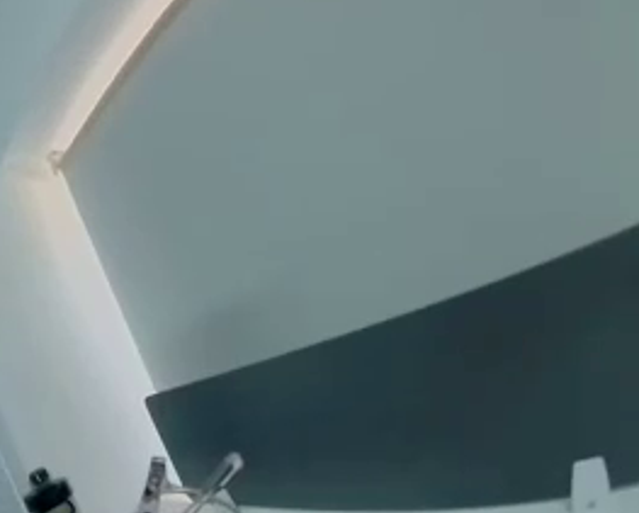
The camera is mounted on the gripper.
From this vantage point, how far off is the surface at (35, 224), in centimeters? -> 72.1 centimeters.
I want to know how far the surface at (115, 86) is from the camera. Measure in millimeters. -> 724 millimeters.
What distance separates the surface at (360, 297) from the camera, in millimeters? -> 590 millimeters.
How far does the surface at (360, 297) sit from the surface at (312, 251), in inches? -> 4.1 inches.
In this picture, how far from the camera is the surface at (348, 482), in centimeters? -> 45.0 centimeters.
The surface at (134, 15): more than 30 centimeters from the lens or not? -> Yes.
